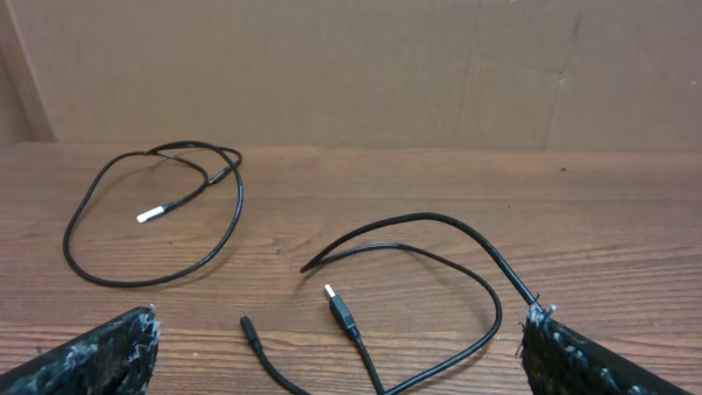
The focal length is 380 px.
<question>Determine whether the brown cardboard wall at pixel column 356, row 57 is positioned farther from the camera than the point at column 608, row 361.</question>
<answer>Yes.</answer>
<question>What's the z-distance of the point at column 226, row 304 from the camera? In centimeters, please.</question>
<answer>Around 32.3 cm.</answer>
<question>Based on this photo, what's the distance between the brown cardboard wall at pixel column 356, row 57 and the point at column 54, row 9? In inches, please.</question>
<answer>Around 17.3 in.</answer>
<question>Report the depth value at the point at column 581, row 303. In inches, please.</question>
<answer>Around 13.0 in.</answer>
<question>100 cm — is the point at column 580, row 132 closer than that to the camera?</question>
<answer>Yes.</answer>
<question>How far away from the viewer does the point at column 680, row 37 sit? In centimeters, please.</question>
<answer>Around 54.3 cm.</answer>
